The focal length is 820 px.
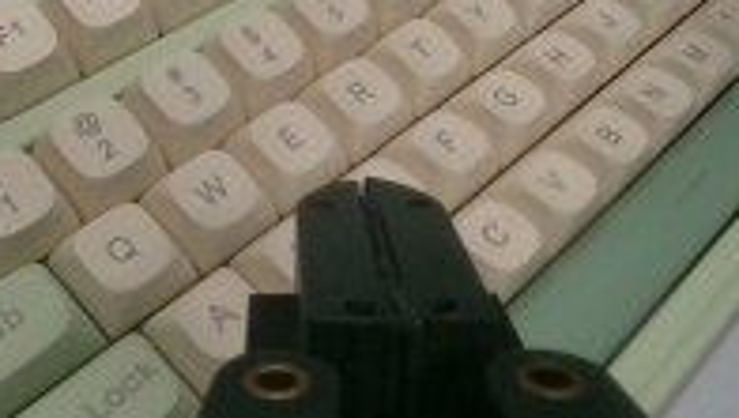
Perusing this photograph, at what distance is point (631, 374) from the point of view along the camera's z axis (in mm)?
146

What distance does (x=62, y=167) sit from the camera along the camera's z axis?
13.3 cm

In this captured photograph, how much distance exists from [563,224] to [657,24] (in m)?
0.069

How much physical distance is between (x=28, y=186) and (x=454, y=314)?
0.271 ft

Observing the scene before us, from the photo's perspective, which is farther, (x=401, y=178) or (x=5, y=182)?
(x=401, y=178)

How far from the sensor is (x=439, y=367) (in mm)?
75

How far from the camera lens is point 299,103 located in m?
0.158

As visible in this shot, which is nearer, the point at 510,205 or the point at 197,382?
the point at 197,382

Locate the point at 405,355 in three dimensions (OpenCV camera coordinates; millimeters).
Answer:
(3, 13, 74)

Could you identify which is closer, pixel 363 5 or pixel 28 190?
pixel 28 190

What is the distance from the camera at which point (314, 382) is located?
0.068 metres

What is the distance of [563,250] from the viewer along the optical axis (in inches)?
6.15

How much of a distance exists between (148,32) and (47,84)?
0.023 m

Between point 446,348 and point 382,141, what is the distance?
0.089m

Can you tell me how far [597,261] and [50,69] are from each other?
0.105m

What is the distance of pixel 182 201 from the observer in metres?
0.136

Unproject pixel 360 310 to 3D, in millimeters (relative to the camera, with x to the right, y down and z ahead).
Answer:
(-1, 9, 76)

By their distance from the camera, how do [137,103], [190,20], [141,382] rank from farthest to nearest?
1. [190,20]
2. [137,103]
3. [141,382]

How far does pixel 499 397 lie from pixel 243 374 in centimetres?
2.1

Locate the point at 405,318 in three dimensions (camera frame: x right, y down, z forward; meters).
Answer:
(0.003, 0.010, 0.074)

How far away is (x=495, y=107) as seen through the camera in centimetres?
16.6

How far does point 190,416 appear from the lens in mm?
121

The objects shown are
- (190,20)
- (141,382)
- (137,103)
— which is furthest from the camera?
(190,20)
